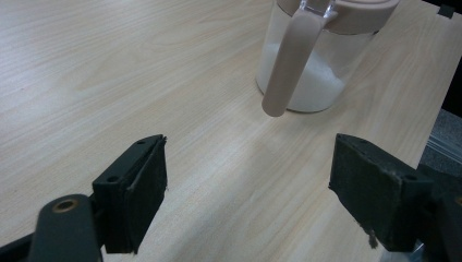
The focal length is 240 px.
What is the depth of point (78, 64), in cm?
21.3
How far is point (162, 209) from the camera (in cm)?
14.4
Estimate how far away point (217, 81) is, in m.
0.222
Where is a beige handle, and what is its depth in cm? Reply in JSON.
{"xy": [306, 23], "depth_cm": 12.6}
